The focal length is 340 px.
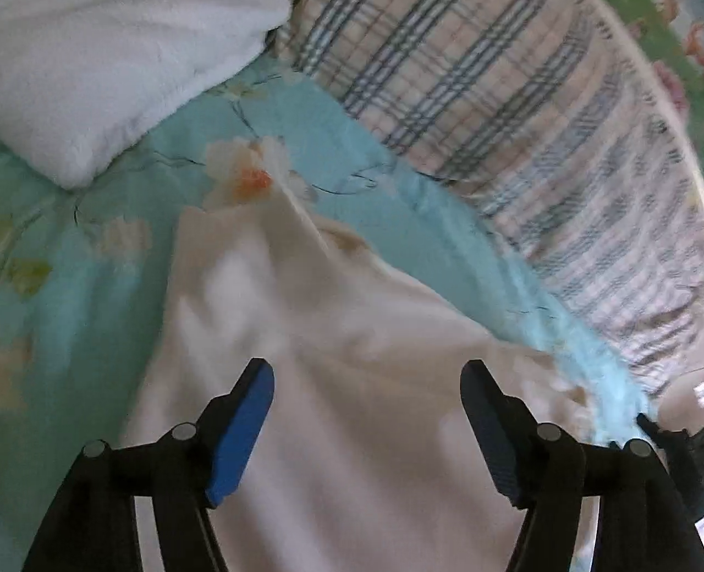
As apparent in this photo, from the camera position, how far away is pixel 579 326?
528 mm

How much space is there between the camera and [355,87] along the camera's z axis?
0.367 m

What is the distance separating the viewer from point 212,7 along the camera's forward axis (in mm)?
215

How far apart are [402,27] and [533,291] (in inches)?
16.13

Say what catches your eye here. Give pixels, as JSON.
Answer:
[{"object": "teal bed", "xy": [71, 291]}]

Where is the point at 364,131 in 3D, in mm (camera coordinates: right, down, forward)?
(15, -189, 388)

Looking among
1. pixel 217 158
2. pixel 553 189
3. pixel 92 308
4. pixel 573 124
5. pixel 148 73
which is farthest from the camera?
pixel 553 189

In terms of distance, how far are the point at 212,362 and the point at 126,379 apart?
4.9 centimetres

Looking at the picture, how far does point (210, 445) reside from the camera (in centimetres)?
7.2

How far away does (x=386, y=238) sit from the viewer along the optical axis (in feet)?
1.133

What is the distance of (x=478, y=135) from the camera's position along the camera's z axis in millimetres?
380

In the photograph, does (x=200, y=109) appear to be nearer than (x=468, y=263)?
Yes

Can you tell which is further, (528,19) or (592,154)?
(592,154)

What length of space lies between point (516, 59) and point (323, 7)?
9.22 inches

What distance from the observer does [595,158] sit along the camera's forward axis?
0.359m

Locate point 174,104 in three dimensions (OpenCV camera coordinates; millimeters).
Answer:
(-159, -157, 241)

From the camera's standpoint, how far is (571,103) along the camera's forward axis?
31.9 cm

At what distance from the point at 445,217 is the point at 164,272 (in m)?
0.335
